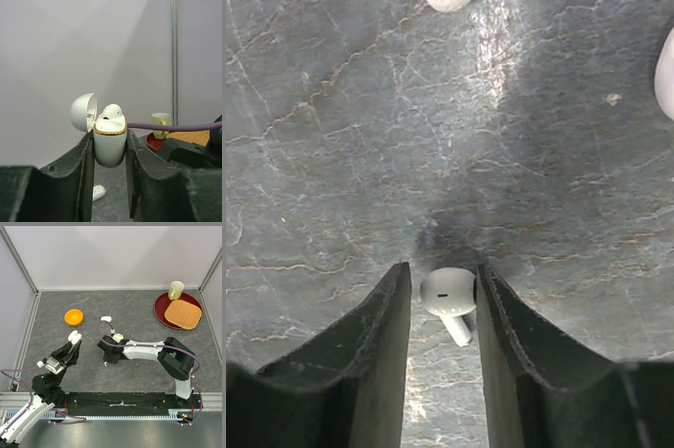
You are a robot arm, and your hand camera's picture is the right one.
Work out how far the small white earbud at [449, 291] is from the camera's viewpoint. Answer: The small white earbud at [449, 291] sits about 14.9cm away.
Depth to point [353, 185], please. Answer: Maybe 15.3cm.
whats closer to the camera point [361, 217] or point [525, 368] Answer: Point [525, 368] is nearer the lens.
Which of the two, point [324, 349] or point [672, 321], is further from the camera? Answer: point [672, 321]
What's the distance to point [449, 261] from the camera position? Answer: It's roughly 15.5cm from the lens.
Looking at this photo, what's the depth of point [601, 175]? Answer: 12.4cm, roughly.
Can you estimate how far the small white earbud at [449, 291] is from point [601, 175]? Answer: I get 5.7cm.
